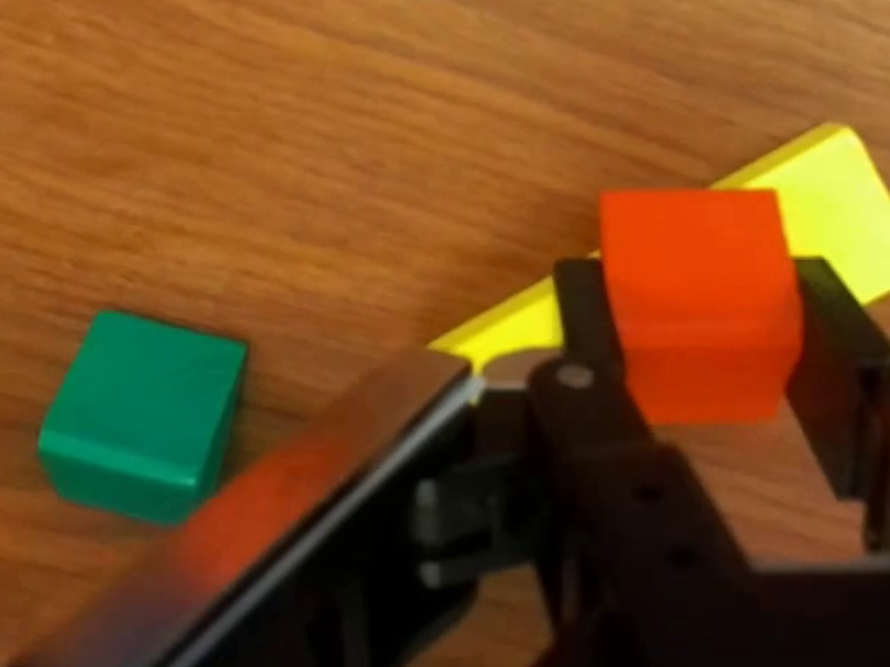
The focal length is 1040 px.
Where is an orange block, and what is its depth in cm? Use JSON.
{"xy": [703, 290], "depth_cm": 15.9}
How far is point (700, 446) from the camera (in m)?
0.213
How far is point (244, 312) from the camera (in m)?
0.208
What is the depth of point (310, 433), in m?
0.113
